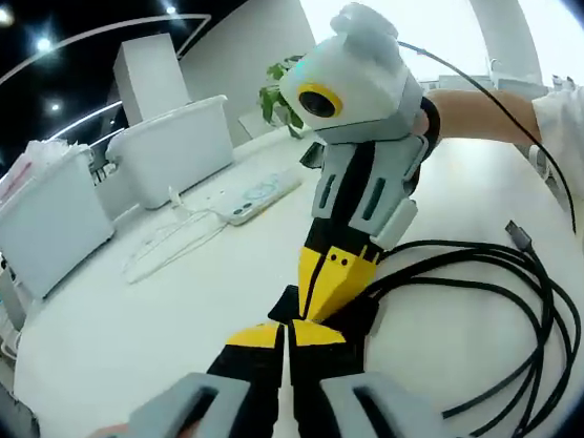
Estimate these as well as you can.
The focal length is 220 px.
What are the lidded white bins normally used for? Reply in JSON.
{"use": "storing things"}
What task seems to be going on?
Two grippers handling a black object
Checking: how far is the green plant @ <271, 99> from my camera right now? (in centimetres)
72.9 cm
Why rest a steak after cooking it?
Resting helps the meat keep more of its juices when it is cut.
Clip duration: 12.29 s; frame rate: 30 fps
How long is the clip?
The clip lasts 12.29 s.
Distance from camera: which is greater, the white desktop @ <153, 315> or the point at <434, 304>?
the white desktop @ <153, 315>
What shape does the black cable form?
Loose, rounded loops
How far is the point at <374, 223> from me, looking through this camera? (in centimetres)
11.6 cm
